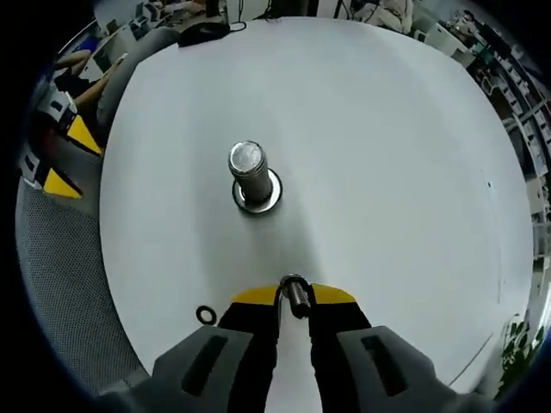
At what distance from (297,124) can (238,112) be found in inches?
2.43

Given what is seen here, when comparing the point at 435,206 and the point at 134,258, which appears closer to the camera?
the point at 134,258

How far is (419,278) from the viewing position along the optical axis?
13.5cm

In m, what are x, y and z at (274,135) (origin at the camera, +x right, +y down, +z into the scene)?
(-0.012, -0.065, 0.159)

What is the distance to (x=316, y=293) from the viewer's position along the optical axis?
90mm

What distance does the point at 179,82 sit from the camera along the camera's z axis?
17.8cm

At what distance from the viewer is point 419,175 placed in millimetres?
158

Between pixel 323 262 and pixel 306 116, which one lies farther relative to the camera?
pixel 306 116

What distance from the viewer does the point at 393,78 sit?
0.20 metres

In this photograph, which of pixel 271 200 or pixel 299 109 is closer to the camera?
pixel 271 200

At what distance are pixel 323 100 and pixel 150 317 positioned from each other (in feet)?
0.95

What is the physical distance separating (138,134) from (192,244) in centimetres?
16.4

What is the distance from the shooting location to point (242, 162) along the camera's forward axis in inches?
3.16

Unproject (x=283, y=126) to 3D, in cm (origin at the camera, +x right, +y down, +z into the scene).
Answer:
(-0.3, -7.5, 16.2)

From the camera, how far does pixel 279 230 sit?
0.14m

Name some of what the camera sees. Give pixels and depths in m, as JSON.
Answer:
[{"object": "washer", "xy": [206, 316], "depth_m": 0.122}, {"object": "upright threaded stud", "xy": [247, 170], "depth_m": 0.080}]

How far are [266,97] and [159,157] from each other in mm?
130

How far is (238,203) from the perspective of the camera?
0.428ft
